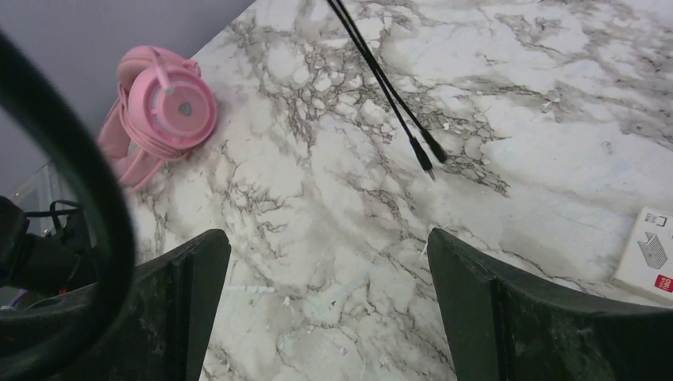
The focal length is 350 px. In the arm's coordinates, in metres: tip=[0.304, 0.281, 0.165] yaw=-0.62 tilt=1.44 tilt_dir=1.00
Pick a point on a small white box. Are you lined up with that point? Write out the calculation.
Small white box: pixel (644, 274)
Where the gripper would land if lowered straight down: (402, 312)
Error right in the image ~ 0.156 m
Error up in the image ~ 0.006 m
Image right, in the arm's axes = (cos(yaw), sin(yaw)) = (cos(-0.62), sin(-0.62)) = (0.814, -0.581)
Image up, in the arm's axes = (-sin(yaw), cos(yaw)) = (0.581, 0.814)
Move = error right * image right + error up * image up = 0.156 * (0.814, -0.581) + 0.006 * (0.581, 0.814) = (0.130, -0.086) m
New position = tip + move = (0.304, 0.281) + (0.130, -0.086) = (0.434, 0.195) m
Distance to move = sqrt(0.130**2 + (-0.086)**2) = 0.156 m
Lined up (within 0.02 m)? 0.156 >= 0.02, so no
